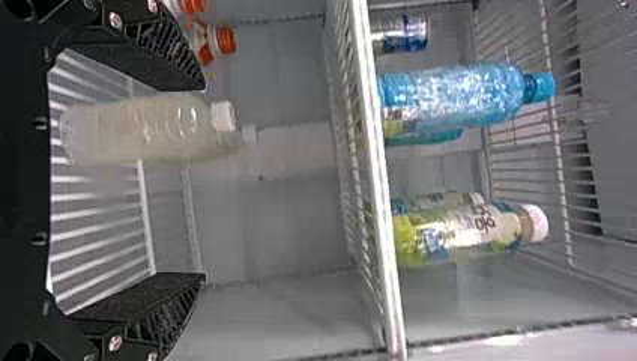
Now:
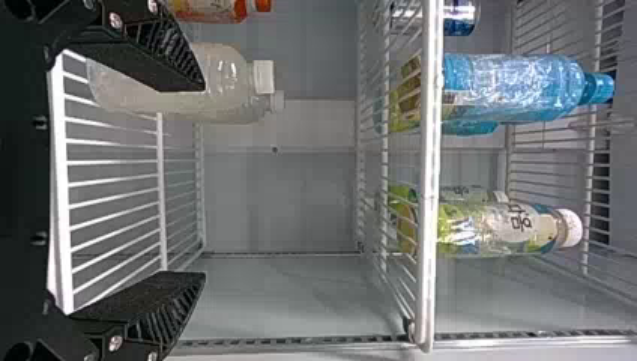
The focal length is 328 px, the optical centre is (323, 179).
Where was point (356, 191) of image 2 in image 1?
[342, 210]
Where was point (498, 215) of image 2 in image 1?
[461, 219]
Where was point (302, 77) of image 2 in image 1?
[278, 106]
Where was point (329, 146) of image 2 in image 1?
[312, 168]
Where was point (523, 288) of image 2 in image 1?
[511, 286]
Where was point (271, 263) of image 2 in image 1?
[266, 289]
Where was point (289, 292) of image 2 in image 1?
[280, 316]
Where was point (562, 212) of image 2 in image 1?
[527, 209]
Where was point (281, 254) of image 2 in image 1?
[277, 279]
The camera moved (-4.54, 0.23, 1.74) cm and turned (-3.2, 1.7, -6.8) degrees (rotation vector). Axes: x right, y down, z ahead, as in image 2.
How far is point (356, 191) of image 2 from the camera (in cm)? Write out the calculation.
In image 1: (342, 210)
Lens distortion: small
With the camera's turn undone = (342, 210) rotated by (3.2, -1.7, 6.8) degrees = (330, 193)
Disparity in x = 330 - 356 = -26 px
Pixels from centre = 330 - 323 = 7 px
Depth = (focal length · move right - pixels from centre · move ahead) / disparity = (328 · (-4.54) - 7 · 1.74) / (-26) = (-1489.12 - 12.18) / (-26) = -1501.3 / (-26) = 57.7 cm
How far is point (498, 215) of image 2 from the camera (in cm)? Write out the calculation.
In image 1: (461, 219)
Lens distortion: small
With the camera's turn undone = (461, 219) rotated by (3.2, -1.7, 6.8) degrees = (444, 215)
Disparity in x = 444 - 498 = -54 px
Pixels from centre = 444 - 323 = 121 px
Depth = (focal length · move right - pixels from centre · move ahead) / disparity = (328 · (-4.54) - 121 · 1.74) / (-54) = (-1489.12 - 210.54) / (-54) = -1699.66 / (-54) = 31.5 cm
